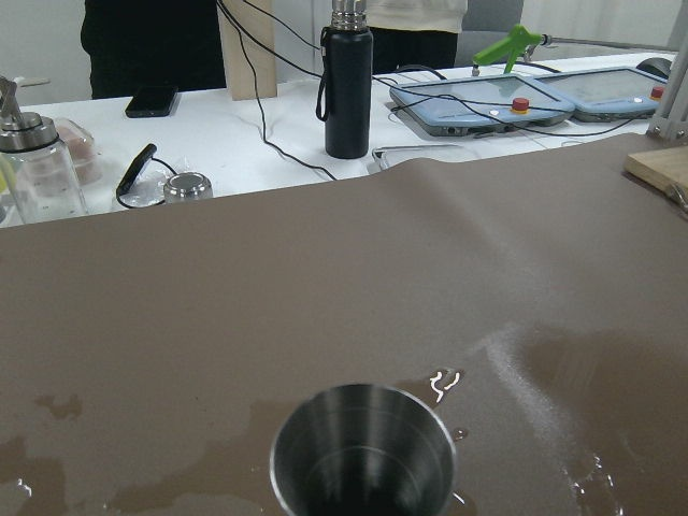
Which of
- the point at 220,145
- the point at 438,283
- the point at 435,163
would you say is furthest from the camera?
the point at 220,145

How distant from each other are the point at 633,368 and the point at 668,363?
2.4 centimetres

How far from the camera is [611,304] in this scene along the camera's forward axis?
355mm

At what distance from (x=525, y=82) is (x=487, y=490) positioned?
0.978 metres

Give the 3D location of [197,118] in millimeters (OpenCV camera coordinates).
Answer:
(-274, -265, 930)

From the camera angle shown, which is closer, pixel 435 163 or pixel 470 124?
pixel 435 163

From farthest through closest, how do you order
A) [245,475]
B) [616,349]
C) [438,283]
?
1. [438,283]
2. [616,349]
3. [245,475]

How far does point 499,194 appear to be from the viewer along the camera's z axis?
486mm

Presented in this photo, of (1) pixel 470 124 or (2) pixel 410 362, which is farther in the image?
(1) pixel 470 124

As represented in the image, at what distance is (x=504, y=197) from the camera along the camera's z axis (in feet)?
1.576

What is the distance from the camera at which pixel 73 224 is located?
42.9cm

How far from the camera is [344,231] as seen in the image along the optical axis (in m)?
0.426

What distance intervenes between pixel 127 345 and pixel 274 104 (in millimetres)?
774

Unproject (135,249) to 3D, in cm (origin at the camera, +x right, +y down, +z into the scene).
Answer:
(-16.7, -0.9, 39.9)

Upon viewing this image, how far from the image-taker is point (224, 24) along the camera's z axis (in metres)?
0.948

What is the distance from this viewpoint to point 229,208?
455mm

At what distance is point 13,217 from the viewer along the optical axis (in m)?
0.482

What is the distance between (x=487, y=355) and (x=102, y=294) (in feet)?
0.878

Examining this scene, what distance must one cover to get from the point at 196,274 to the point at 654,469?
31.0 centimetres

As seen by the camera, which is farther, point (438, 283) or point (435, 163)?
point (435, 163)

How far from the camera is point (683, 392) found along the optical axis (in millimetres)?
292

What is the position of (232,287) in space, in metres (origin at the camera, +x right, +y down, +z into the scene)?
(-0.081, 0.019, 0.364)

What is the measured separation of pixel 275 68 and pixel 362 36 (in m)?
0.360
